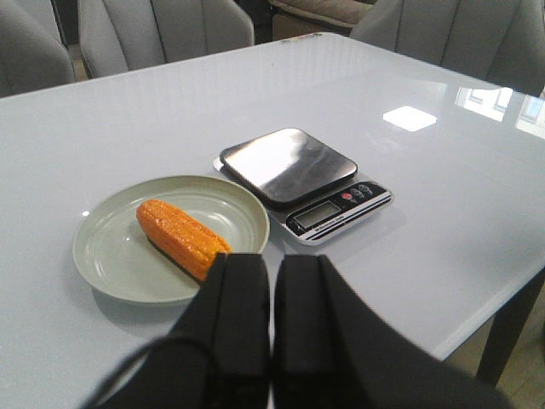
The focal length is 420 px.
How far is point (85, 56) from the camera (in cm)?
101.9
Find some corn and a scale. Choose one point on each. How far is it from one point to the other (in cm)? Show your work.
Corn: at (188, 242), depth ≈ 39.4 cm
Scale: at (311, 189), depth ≈ 48.2 cm
Gap in the image plane ≈ 13.3 cm
Depth gap = 48.2 − 39.4 = 8.8 cm
Straight-line distance = √(gap in the image plane² + depth gap²) = √(13.3² + 8.8²) = 15.9 cm
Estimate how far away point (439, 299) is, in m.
0.404
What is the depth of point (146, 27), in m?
1.178
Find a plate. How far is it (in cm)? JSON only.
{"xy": [116, 259], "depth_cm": 42.3}
